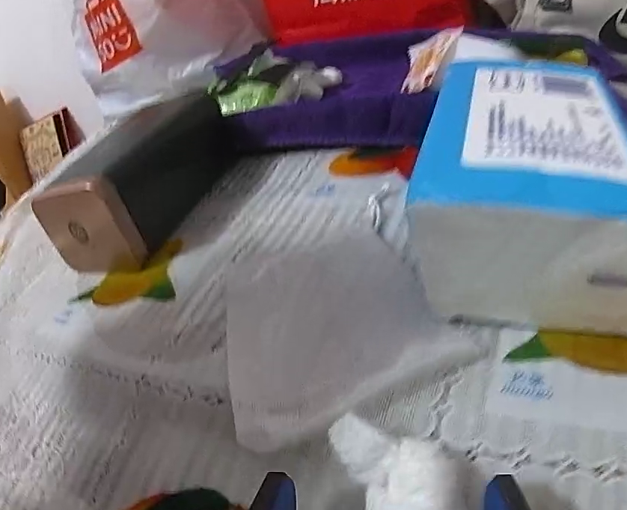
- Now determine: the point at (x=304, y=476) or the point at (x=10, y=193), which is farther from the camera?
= point at (x=10, y=193)
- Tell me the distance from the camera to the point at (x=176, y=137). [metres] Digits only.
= 0.278
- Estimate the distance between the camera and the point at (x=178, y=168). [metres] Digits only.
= 0.281
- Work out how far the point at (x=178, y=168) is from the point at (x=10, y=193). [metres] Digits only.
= 0.883
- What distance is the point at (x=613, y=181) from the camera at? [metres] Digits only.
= 0.128
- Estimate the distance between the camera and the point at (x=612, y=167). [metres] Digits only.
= 0.134
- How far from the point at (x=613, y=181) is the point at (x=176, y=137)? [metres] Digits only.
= 0.241
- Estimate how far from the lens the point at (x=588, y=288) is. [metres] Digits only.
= 0.137
